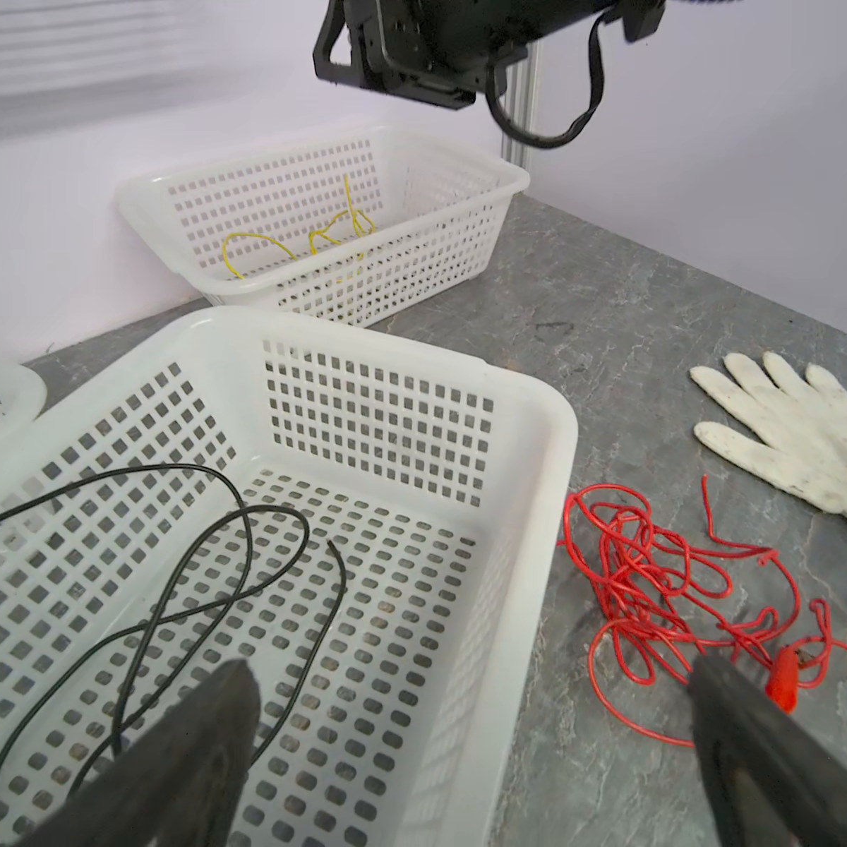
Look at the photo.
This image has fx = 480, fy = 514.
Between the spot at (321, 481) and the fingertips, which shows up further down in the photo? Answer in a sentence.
In the photo, the fingertips appear further down.
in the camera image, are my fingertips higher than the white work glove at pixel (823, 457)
No.
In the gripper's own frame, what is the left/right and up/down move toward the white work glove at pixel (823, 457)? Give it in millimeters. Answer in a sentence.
The alignment correction needed for the white work glove at pixel (823, 457) in the tool frame is 284 mm to the right and 104 mm down.
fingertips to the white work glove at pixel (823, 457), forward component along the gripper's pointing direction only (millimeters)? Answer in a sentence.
The fingertips would draw even with the white work glove at pixel (823, 457) after a forward move of 253 mm.
